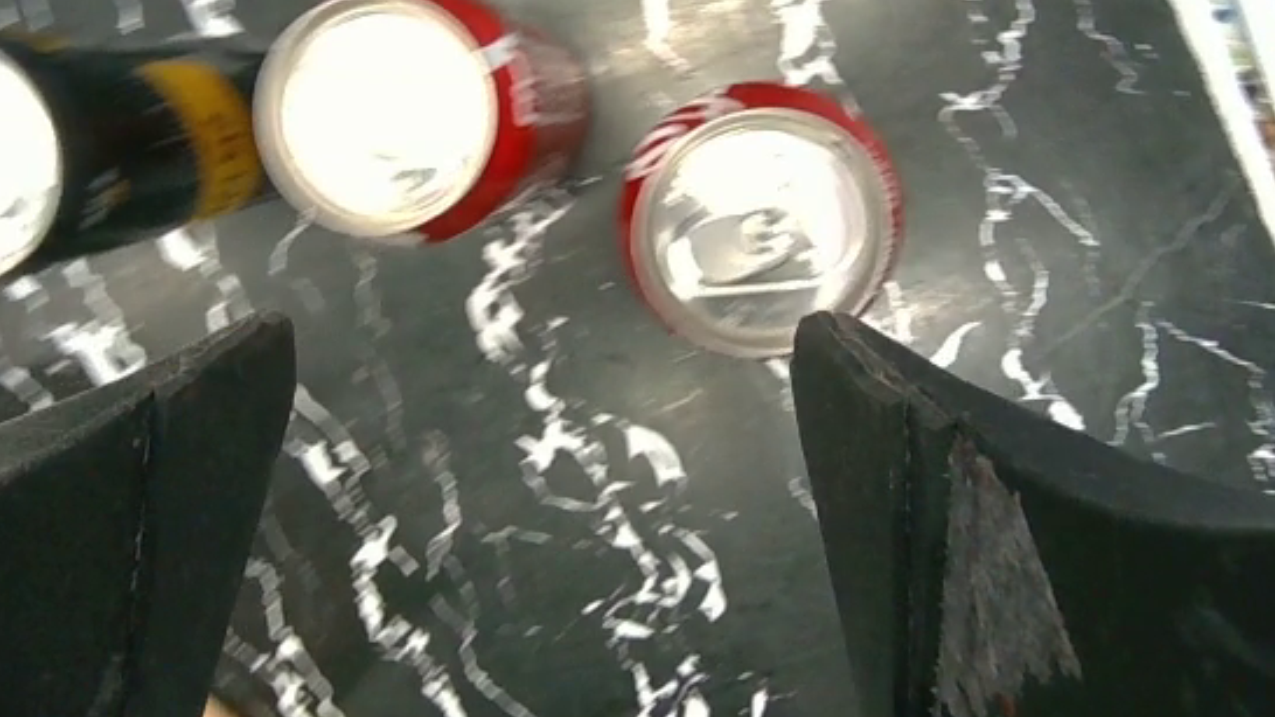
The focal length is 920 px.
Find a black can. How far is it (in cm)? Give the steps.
Position in the image: (10, 150)
Edge pixels: (58, 40), (58, 260)
Size in pixels = 260 - 40 = 220 px
Actual size ≈ 4.8 cm
Distance from the camera = focal length · actual size / size in pixels = 920 · 4.8 / 220 = 20.1 cm
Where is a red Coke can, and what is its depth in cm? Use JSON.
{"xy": [414, 110], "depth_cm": 20.4}
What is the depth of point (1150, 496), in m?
0.073
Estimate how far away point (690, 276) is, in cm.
19.8
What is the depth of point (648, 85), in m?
0.310
